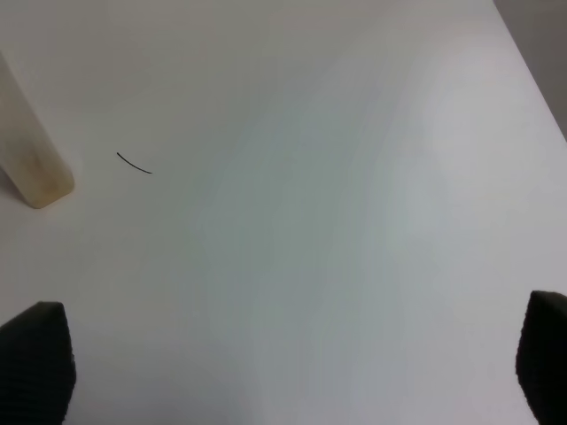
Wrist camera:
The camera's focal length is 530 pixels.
depth from camera for point x=461, y=135

It's roughly 485 millimetres from the lens.

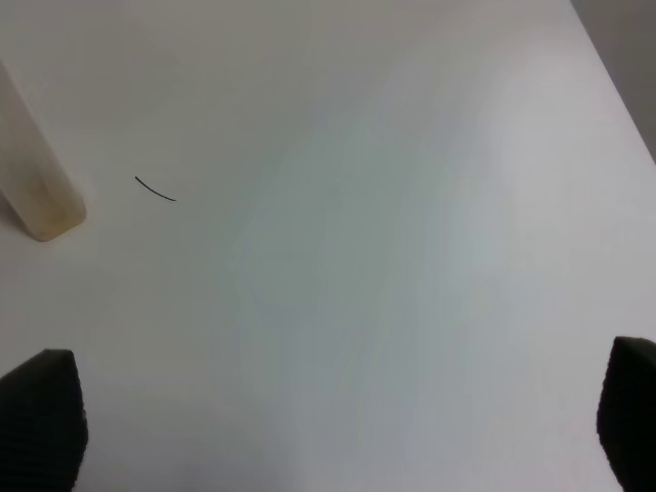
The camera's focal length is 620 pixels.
depth from camera for point x=529, y=138

It's roughly 497 millimetres from the lens.

